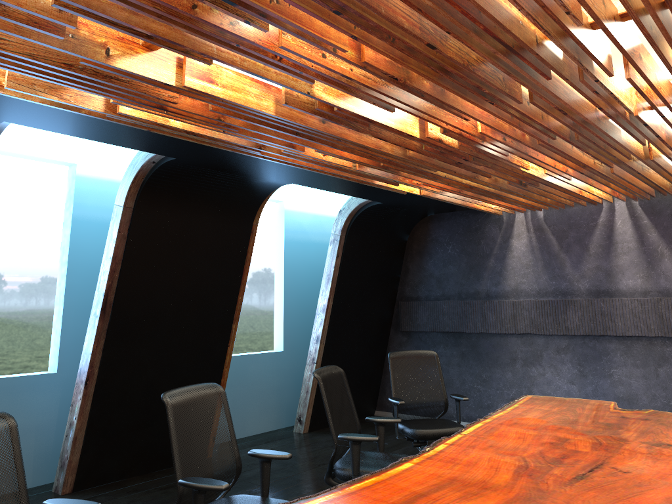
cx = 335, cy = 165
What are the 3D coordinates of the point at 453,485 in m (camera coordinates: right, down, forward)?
(0.59, 1.59, 2.86)

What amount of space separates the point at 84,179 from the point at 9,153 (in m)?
0.81

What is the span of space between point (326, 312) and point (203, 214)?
264 centimetres

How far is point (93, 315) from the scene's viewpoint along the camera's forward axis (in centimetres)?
556

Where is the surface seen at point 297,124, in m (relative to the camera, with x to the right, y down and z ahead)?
(-0.26, -0.28, 3.95)

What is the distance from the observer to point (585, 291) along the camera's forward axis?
7.40 metres

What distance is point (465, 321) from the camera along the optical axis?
8.35 metres

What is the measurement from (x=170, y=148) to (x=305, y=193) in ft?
14.9

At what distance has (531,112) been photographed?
3.90m

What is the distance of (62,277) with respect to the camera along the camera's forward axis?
625 cm

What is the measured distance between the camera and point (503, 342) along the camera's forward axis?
7964mm

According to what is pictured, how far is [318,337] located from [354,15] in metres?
6.23

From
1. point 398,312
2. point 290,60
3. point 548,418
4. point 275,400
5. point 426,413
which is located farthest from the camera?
point 398,312

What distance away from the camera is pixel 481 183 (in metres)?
6.00

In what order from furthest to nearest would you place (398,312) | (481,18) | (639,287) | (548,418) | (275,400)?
(398,312) > (275,400) > (639,287) > (548,418) > (481,18)

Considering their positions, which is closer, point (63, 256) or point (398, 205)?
point (63, 256)

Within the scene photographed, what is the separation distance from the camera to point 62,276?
6.26m

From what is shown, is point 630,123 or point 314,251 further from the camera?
point 314,251

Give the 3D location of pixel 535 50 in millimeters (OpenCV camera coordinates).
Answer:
(988, -573, 2854)

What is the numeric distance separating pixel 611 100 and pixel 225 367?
5126 millimetres

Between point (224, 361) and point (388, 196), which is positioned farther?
point (388, 196)

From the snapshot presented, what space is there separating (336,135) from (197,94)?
1196 millimetres

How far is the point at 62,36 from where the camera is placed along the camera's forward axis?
104 inches
